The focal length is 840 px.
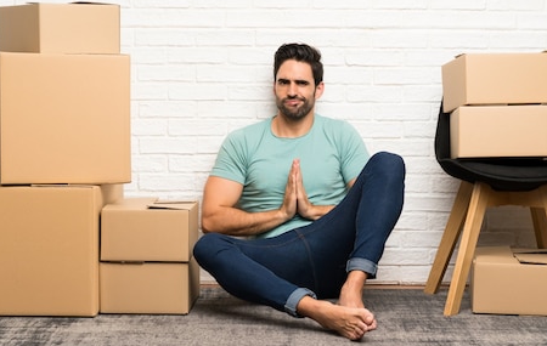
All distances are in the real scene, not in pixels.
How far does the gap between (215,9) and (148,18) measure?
0.27 meters

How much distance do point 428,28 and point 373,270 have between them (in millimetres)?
1191

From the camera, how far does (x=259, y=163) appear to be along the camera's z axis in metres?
3.10

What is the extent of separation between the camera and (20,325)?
259 centimetres

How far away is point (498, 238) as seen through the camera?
135 inches

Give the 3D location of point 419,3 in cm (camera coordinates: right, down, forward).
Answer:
(58, -67, 333)

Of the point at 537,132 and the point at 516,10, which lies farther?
the point at 516,10

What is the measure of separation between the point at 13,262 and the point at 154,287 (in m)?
0.46

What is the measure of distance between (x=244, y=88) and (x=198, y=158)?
335mm

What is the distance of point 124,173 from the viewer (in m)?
2.79

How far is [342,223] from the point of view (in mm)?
2764

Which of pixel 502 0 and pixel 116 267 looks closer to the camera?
pixel 116 267

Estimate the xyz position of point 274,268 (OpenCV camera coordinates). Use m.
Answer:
(0.00, 0.32, 2.78)

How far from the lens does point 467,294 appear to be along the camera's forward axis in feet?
10.5

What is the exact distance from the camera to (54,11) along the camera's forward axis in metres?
2.76

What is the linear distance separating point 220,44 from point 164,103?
32cm

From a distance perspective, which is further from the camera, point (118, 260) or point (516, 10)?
point (516, 10)

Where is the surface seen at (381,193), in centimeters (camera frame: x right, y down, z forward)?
(34, 7, 267)

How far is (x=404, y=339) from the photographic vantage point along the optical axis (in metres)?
2.43

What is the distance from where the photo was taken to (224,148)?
315 centimetres

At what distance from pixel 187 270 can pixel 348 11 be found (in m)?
1.25
